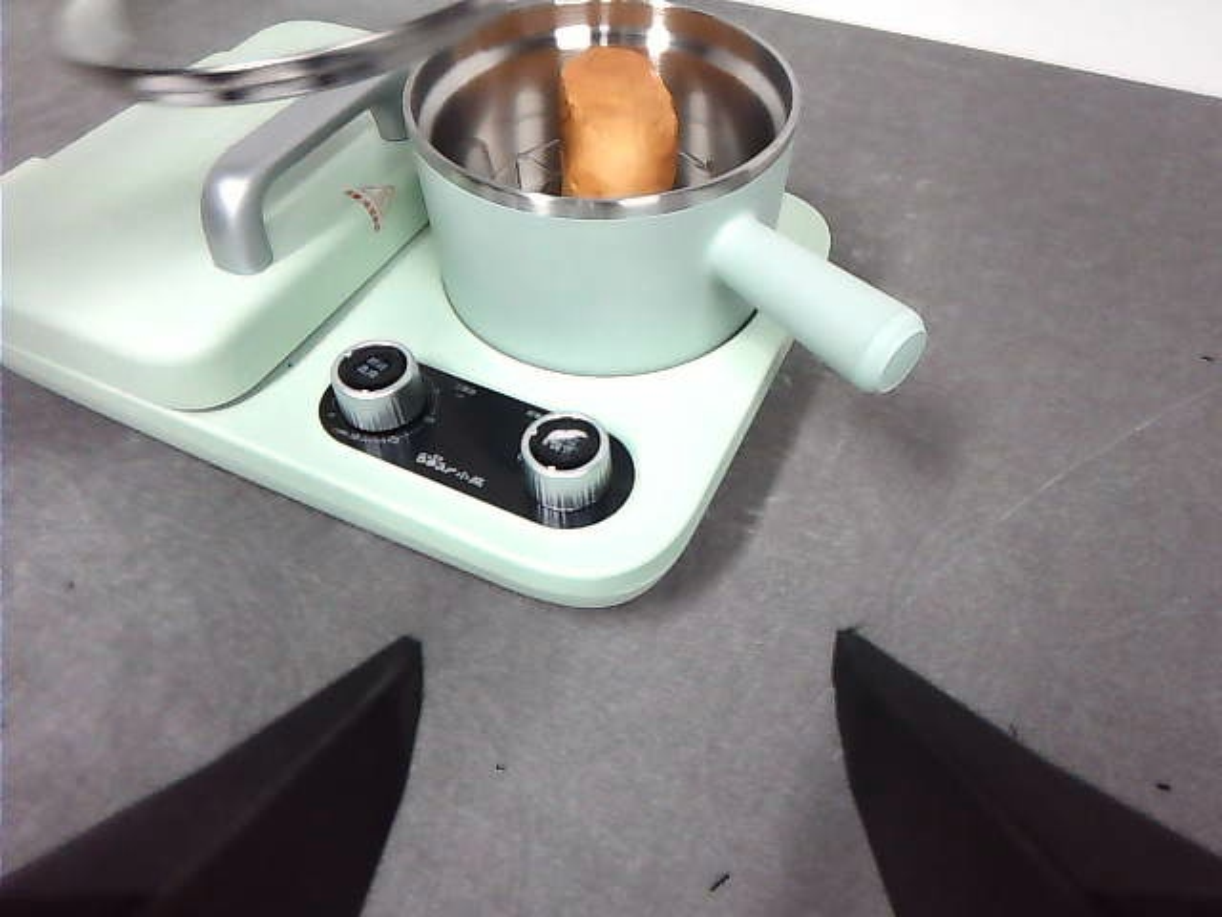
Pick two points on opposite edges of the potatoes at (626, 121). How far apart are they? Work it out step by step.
Real span ≈ 4.7 cm
Endpoints: (562, 123), (679, 120)
Span in pixels = √((679 − 562)² + (123 − 120)²) = 117 px
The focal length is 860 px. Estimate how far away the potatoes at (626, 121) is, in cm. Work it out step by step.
Distance from the camera = focal length × real span ÷ span in pixels = 860 × 4.7 ÷ 117 = 34.5 cm
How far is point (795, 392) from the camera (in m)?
0.434
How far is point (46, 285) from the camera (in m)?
0.350
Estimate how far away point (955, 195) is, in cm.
53.8
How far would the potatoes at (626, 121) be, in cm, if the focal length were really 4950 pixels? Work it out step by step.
Distance from the camera = focal length × real span ÷ span in pixels = 4950 × 4.7 ÷ 117 = 198.8 cm
